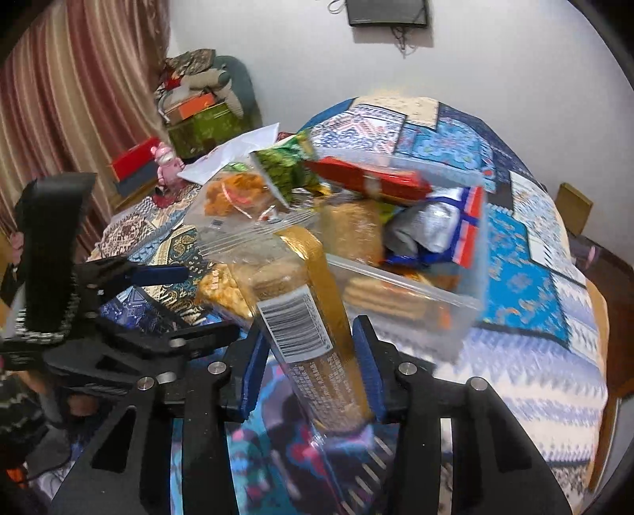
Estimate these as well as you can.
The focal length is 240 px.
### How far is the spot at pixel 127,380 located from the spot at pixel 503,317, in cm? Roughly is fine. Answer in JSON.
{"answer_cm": 27}

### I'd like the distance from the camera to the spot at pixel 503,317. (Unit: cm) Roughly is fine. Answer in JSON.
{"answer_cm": 16}

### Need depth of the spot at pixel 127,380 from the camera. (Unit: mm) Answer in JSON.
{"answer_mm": 83}

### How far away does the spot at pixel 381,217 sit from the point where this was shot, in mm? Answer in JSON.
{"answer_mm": 176}

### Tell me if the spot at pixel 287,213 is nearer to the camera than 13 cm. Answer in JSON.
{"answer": false}

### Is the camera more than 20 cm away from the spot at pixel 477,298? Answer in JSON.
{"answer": false}

